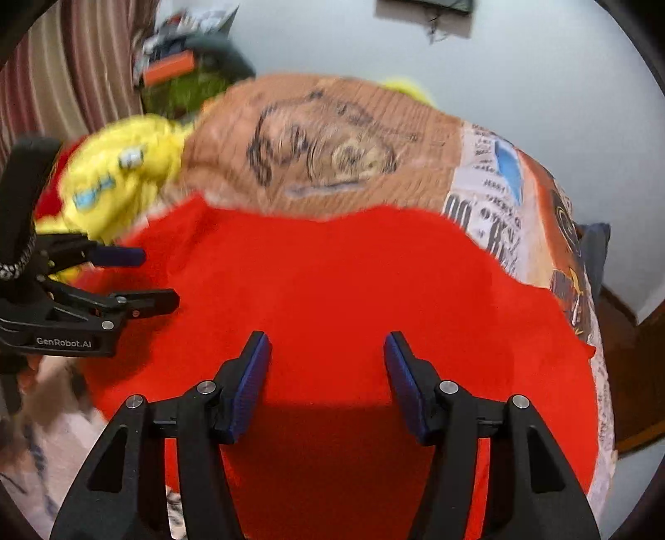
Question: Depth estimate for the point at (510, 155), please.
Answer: Around 12.3 inches.

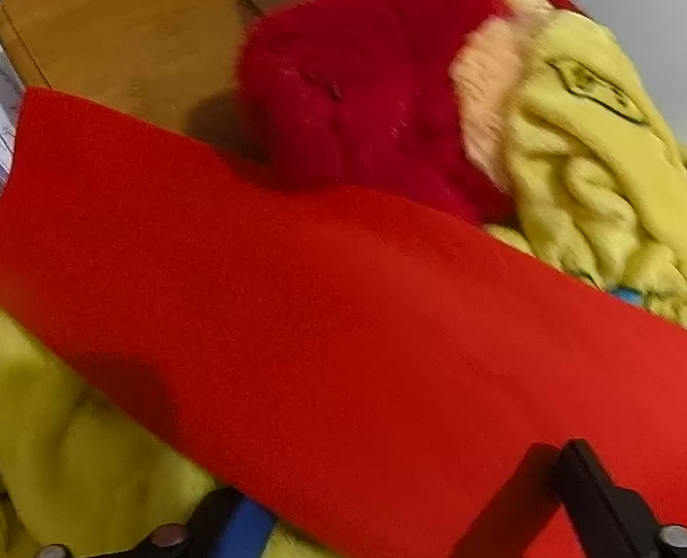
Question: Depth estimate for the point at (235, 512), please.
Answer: Around 3.4 inches.

